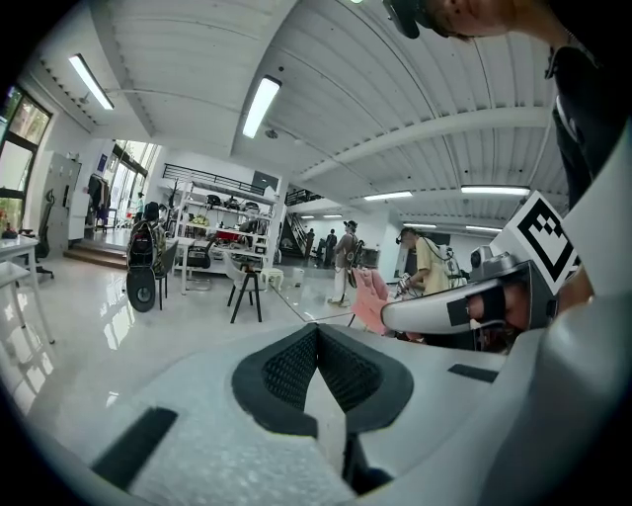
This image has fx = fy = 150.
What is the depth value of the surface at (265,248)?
327.4 cm.

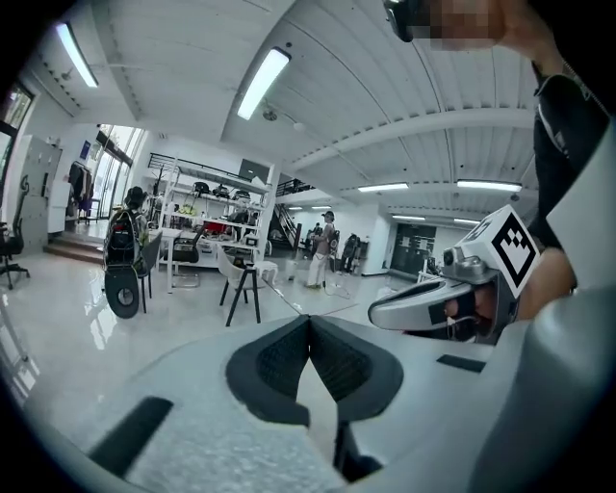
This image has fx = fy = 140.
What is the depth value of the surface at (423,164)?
219.8 cm.

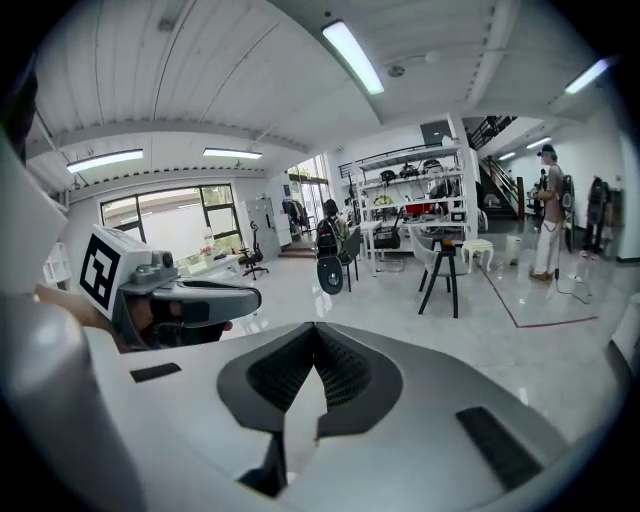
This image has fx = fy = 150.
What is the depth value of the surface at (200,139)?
189.2 cm.

